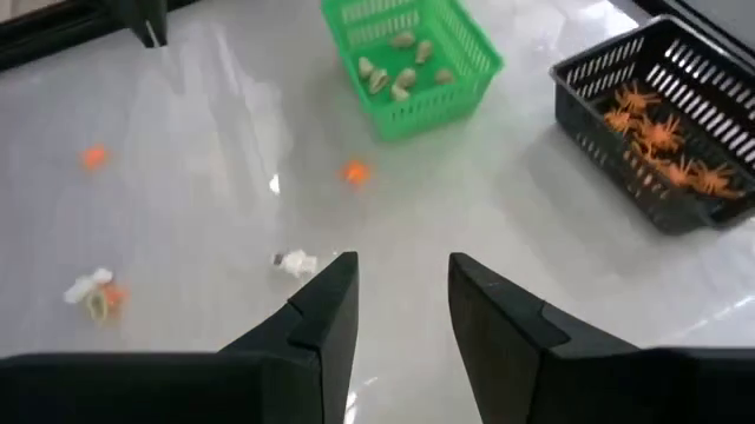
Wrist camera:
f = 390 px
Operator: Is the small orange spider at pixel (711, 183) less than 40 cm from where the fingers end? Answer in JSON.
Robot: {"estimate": true}
